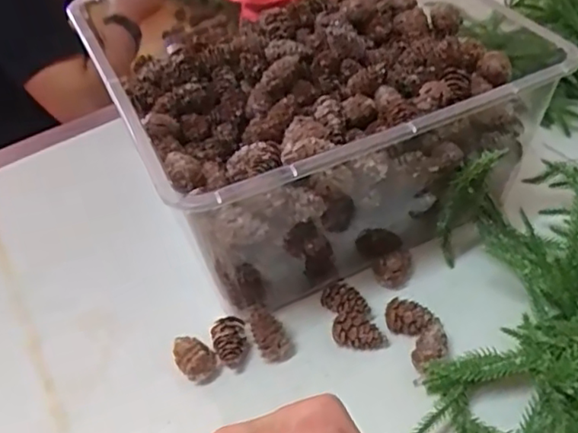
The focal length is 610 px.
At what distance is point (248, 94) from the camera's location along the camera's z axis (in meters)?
0.493

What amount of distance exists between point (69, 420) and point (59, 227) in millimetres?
186

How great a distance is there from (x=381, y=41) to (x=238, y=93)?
127 mm

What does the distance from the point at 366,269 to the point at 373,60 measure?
0.163 metres

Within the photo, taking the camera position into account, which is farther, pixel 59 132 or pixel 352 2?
pixel 59 132

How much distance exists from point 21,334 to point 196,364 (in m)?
0.140

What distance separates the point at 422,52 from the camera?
0.459 m

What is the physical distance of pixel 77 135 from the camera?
63.7 centimetres

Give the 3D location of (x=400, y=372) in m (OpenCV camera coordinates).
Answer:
(0.073, 0.102, 0.402)

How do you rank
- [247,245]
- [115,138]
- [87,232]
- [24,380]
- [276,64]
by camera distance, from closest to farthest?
[247,245] → [24,380] → [276,64] → [87,232] → [115,138]

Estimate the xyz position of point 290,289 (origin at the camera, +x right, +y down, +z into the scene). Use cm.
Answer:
(0.2, 5.3, 44.6)

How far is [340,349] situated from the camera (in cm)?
41.7

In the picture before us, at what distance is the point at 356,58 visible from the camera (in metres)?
0.471

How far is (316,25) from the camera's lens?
0.497 metres

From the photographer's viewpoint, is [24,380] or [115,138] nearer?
[24,380]

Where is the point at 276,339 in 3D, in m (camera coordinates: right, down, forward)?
(-0.008, 0.081, 0.409)

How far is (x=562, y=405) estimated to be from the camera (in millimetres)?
332

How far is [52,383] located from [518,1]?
0.565 meters

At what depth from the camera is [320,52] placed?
0.483 metres

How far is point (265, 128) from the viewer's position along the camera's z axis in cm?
45.4

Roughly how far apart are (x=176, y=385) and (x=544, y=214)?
303 millimetres

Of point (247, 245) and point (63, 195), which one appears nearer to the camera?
point (247, 245)

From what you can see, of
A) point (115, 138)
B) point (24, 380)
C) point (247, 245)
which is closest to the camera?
point (247, 245)
